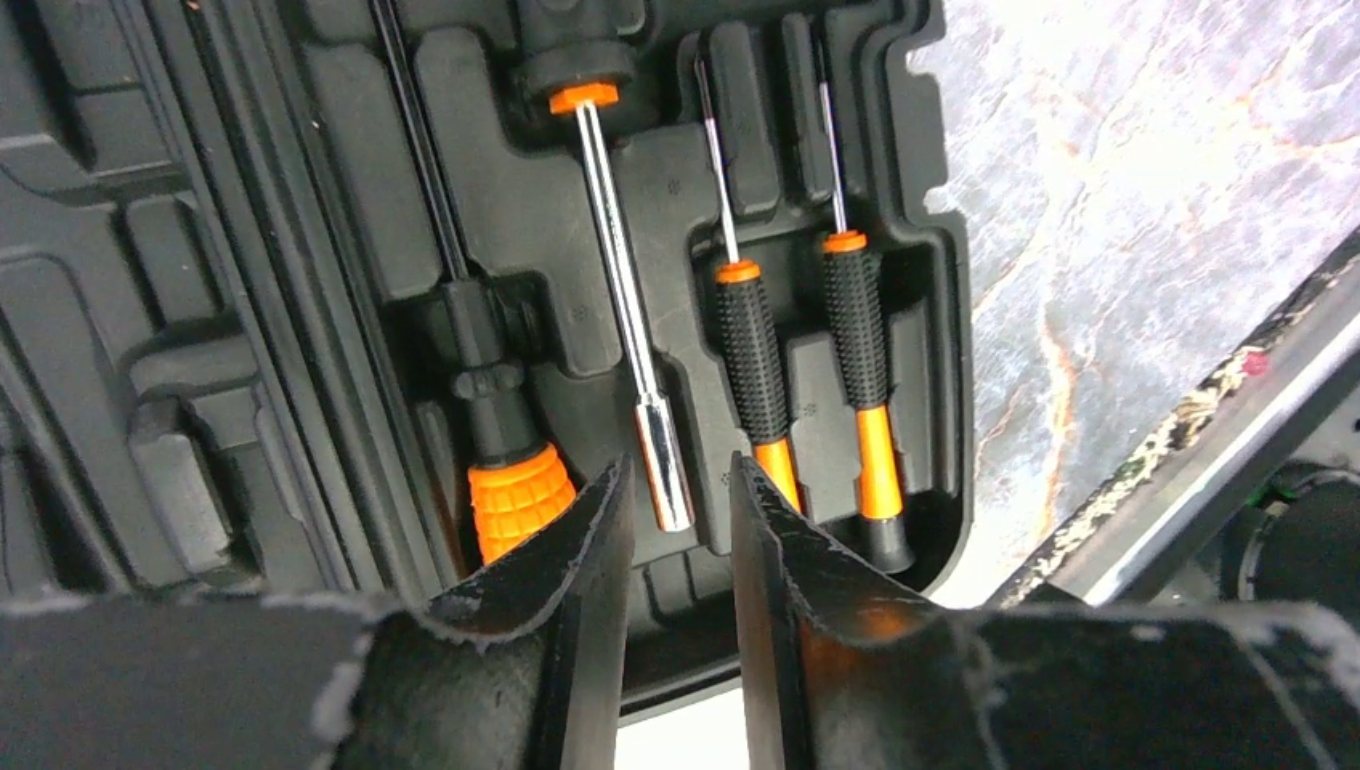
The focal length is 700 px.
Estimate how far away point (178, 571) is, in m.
0.161
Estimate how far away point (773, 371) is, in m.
0.174
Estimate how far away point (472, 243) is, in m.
0.152
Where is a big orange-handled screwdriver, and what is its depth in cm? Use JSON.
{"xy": [847, 257], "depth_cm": 17.3}
